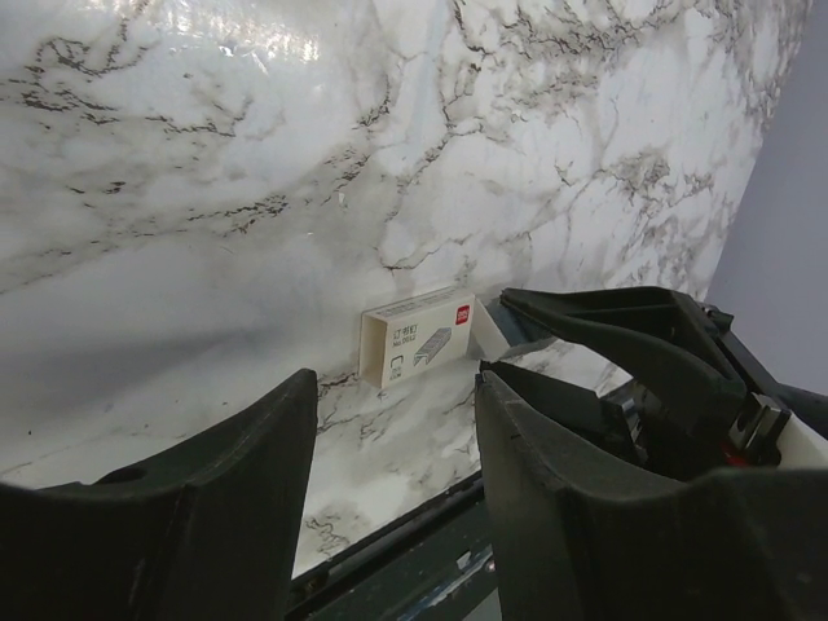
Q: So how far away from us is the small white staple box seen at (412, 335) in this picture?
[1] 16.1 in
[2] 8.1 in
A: [2] 8.1 in
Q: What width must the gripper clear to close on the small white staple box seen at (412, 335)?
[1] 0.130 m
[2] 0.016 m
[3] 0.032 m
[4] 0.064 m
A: [3] 0.032 m
